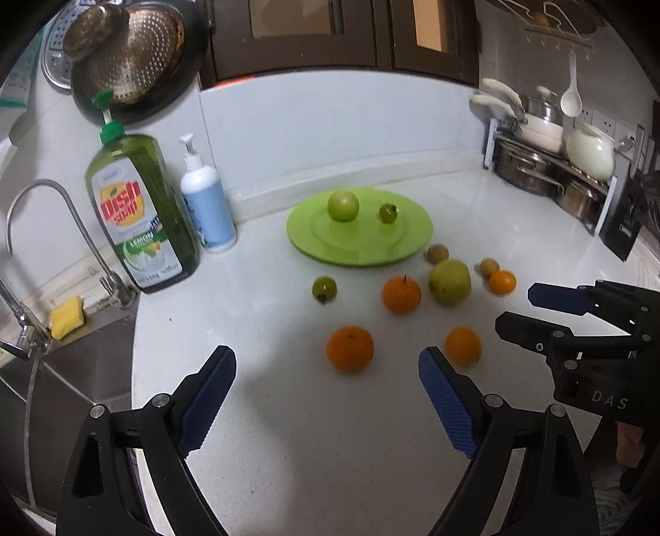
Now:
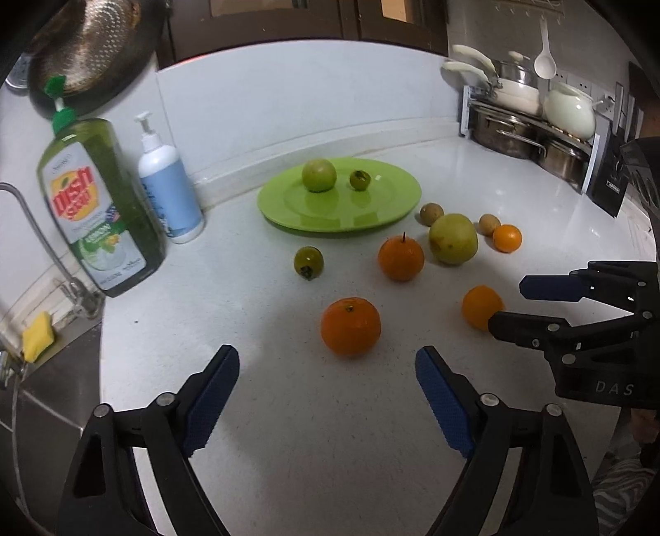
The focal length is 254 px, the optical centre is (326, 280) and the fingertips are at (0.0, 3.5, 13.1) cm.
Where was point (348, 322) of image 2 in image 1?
[347, 346]
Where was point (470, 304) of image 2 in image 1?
[454, 342]
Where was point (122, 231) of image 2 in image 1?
[163, 240]
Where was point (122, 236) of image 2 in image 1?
[163, 244]
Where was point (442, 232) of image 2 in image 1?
[439, 276]
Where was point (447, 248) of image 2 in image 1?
[441, 291]
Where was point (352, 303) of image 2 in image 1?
[353, 331]
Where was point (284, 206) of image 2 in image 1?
[309, 233]
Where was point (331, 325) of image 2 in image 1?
[334, 346]
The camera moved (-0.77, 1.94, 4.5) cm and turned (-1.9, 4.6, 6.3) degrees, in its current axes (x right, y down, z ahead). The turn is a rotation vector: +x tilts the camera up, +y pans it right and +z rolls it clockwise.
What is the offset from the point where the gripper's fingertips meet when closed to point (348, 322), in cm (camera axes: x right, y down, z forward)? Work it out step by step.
In image 1: (347, 346)
Lens distortion: small
With the camera's turn undone = (347, 346) rotated by (1.9, -4.6, -6.3) degrees = (333, 335)
Parallax in x = 333 − 348 = -15 px
Pixels from centre = 333 − 326 = 7 px
Depth = (focal length × move right − pixels from centre × move ahead) / parallax = (254 × (-0.77) − 7 × 4.5) / (-15) = (-195.58 − 31.5) / (-15) = -227.08 / (-15) = 15.1 cm
Right of the camera = (x − centre x) × depth / focal length = (348 − 326) × 15.1 / 254 = 1.3 cm
Down from the camera = (y − centre y) × depth / focal length = (322 − 280) × 15.1 / 254 = 2.5 cm
Offset = (right, down, depth) − fingertips = (1.3, 2.5, 15.1) − (0.0, 3.5, 13.1) = (1.3, -1.0, 2.0) cm
Between the fingers? no
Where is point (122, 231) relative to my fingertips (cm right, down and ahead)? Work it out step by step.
In image 1: (163, 240)
Lens distortion: too large to triangulate
Estimated depth ≈ 21.7 cm
Right of the camera ≈ -23.4 cm
Down from the camera ≈ -5.5 cm
Offset = (right, down, depth) − fingertips = (-23.4, -5.5, 21.7) − (0.0, 3.5, 13.1) = (-23.4, -9.0, 8.6) cm
Between the fingers? no
